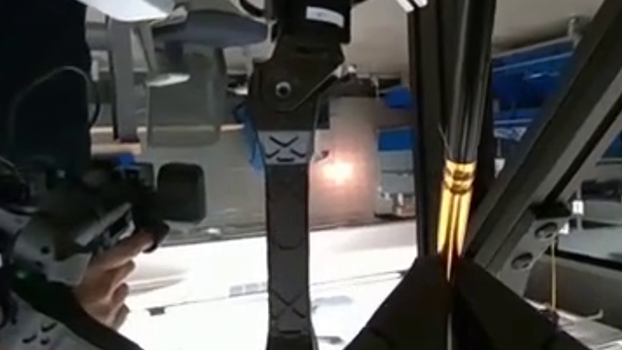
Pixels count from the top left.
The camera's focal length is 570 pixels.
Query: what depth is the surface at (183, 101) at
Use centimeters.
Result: 323.8 centimeters
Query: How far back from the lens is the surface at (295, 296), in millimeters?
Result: 513 millimeters
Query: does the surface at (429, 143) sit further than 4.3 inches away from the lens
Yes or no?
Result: yes
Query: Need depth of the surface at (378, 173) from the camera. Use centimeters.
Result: 642.0 centimeters
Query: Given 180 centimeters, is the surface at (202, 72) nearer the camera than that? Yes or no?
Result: no
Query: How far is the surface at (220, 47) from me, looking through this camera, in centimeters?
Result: 311.3 centimeters
